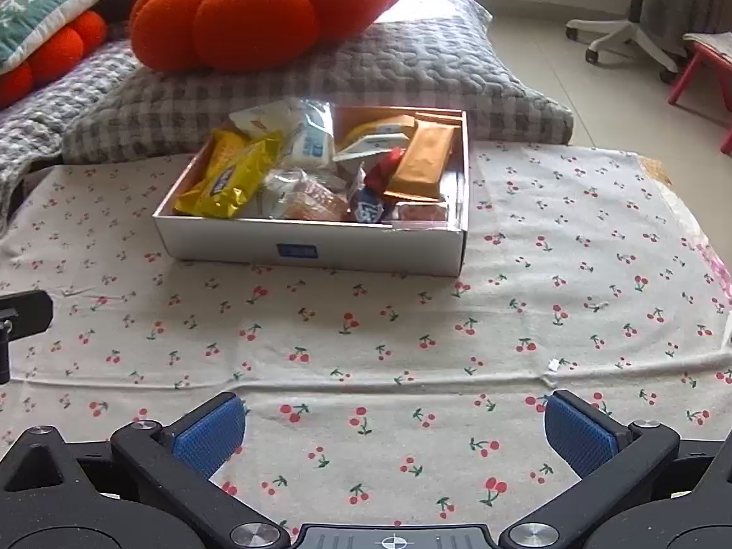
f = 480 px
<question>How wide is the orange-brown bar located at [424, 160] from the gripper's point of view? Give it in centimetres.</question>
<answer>3.3 centimetres</answer>
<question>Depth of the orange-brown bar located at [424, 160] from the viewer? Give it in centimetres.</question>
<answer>35.8 centimetres</answer>
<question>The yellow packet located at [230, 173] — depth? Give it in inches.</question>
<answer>14.1 inches</answer>
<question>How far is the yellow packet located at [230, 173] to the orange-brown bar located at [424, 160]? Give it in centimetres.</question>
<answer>15.4 centimetres</answer>
